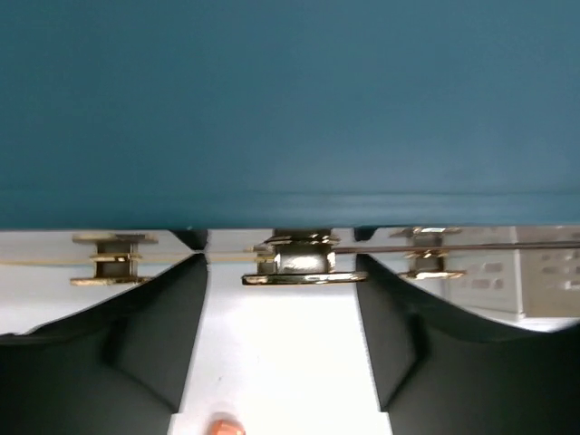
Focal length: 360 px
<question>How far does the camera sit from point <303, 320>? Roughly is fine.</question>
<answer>304 mm</answer>
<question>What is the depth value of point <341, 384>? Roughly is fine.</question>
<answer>300 mm</answer>
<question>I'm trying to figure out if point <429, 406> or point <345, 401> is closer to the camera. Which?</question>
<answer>Point <429, 406></answer>
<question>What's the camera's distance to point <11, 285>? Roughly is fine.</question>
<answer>279 mm</answer>
